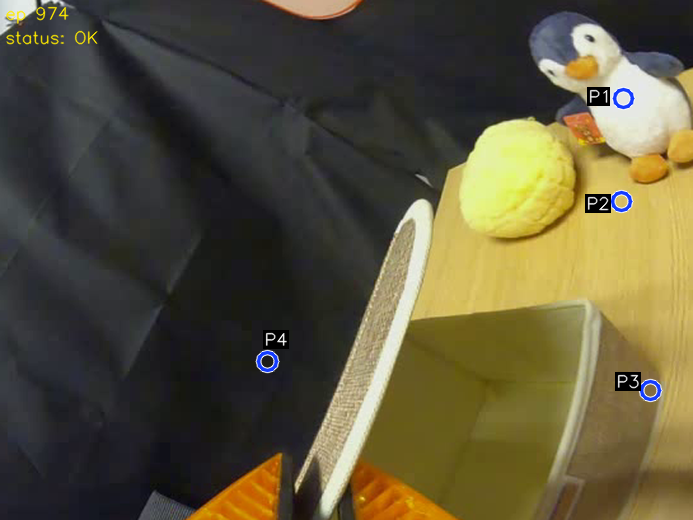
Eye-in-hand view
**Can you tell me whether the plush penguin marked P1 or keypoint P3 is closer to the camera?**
keypoint P3

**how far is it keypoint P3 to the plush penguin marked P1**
about 327 mm

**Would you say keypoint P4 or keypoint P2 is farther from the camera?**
keypoint P4

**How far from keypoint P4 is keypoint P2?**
about 845 mm

